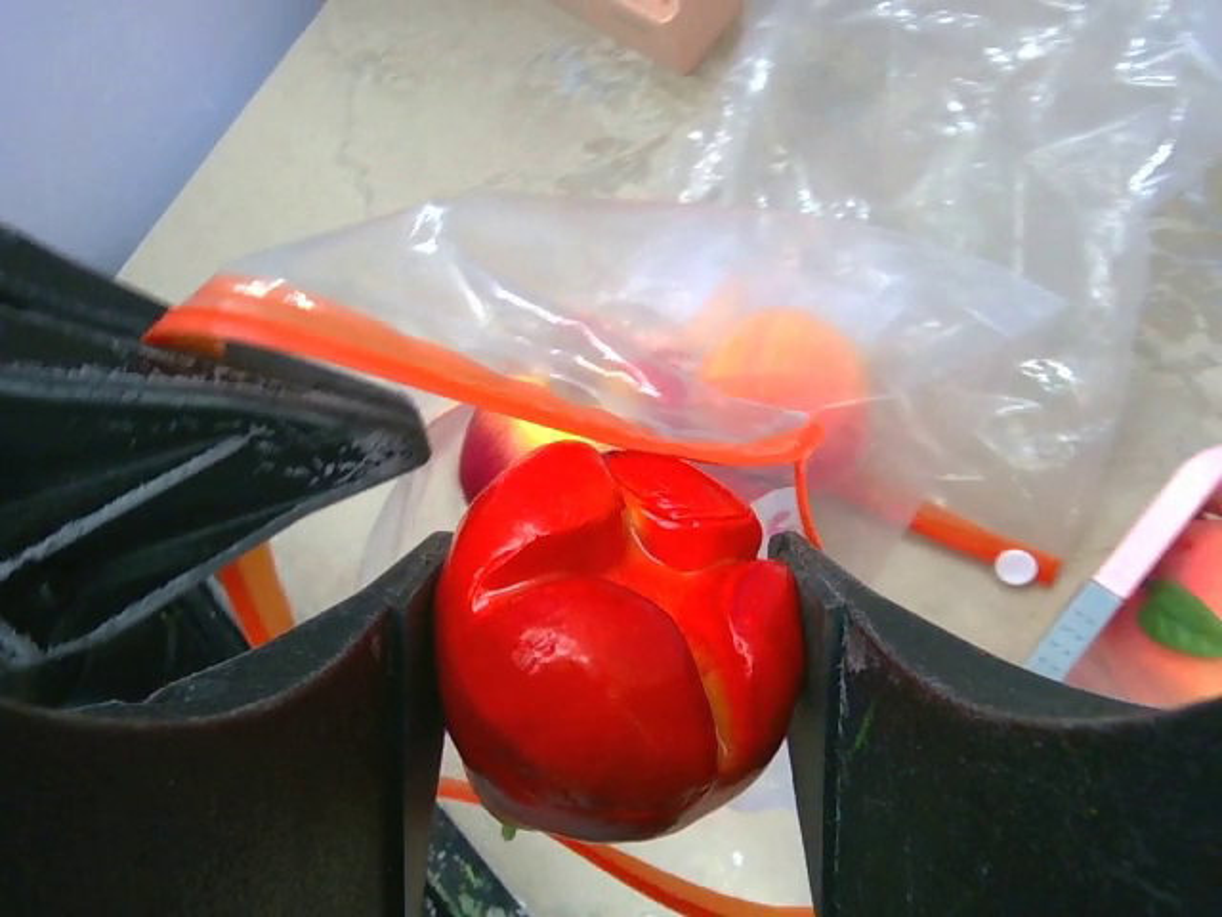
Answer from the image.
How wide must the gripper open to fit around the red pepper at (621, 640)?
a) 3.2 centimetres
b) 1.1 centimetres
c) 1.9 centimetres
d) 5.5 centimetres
d
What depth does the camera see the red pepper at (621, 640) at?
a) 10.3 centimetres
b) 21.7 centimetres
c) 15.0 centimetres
a
